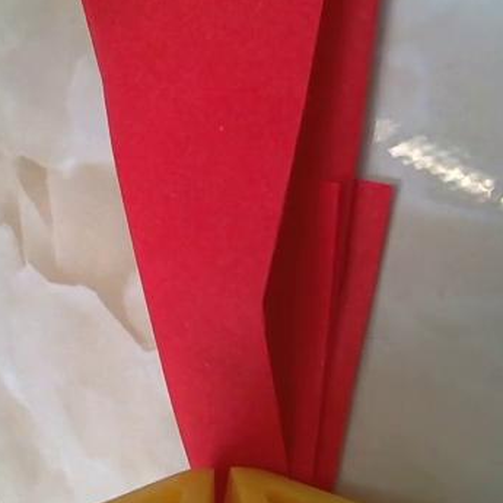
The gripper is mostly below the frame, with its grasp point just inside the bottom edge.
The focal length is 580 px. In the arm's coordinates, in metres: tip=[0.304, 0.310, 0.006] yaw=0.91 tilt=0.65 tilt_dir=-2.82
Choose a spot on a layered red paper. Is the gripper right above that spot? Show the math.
Layered red paper: at (234, 31)
Spot straight below the gripper: (230, 495)
Gap right in the picture: about 0.005 m
Gap up in the picture: about 0.070 m
Picture right, in the arm's axes = (cos(yaw), sin(yaw)) = (cos(0.91), sin(0.91)) = (0.614, 0.790)
Picture up, in the arm's axes = (-sin(yaw), cos(yaw)) = (-0.790, 0.614)
Move = gap right * picture right + gap up * picture up = 0.005 * (0.614, 0.790) + 0.070 * (-0.790, 0.614) = (-0.052, 0.047) m
Target = tip + move = (0.304, 0.310) + (-0.052, 0.047) = (0.252, 0.357) m
Distance to move = sqrt((-0.052)^2 + 0.047^2) = 0.070 m
Lined up (within 0.02 m)? 0.070 >= 0.02, so no
